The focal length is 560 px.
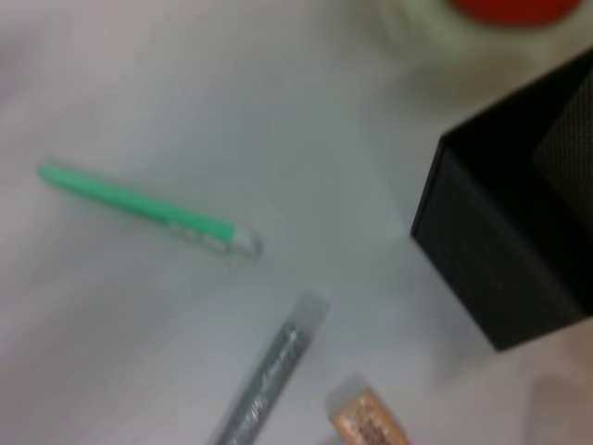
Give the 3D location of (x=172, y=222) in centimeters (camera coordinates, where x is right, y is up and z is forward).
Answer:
(-6.6, 0.1, 28.3)

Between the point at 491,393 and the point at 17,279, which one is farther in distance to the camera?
the point at 17,279

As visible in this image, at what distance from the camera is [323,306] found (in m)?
0.268

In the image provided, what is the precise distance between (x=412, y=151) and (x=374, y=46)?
0.068 m

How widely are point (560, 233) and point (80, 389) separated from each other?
23.7 centimetres

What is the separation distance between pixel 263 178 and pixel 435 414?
14.1 centimetres

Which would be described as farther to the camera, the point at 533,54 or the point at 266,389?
the point at 533,54

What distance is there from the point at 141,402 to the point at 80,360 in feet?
0.123

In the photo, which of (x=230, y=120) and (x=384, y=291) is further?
(x=230, y=120)

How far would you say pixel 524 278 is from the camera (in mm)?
183

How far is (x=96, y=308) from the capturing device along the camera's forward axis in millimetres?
278

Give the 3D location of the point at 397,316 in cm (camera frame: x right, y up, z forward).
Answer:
(4.4, -4.3, 26.4)

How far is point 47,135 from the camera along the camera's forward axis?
0.314 meters

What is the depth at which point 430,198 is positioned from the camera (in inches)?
8.59

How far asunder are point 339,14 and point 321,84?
4.7 centimetres

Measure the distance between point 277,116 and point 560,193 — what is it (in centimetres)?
14.7

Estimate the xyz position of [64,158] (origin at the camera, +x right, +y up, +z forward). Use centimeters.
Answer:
(-13.0, 3.6, 30.8)

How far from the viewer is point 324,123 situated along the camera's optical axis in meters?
0.302

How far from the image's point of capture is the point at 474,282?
0.229 meters

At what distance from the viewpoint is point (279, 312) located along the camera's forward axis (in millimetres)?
269

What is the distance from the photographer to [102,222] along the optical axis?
29.3 centimetres
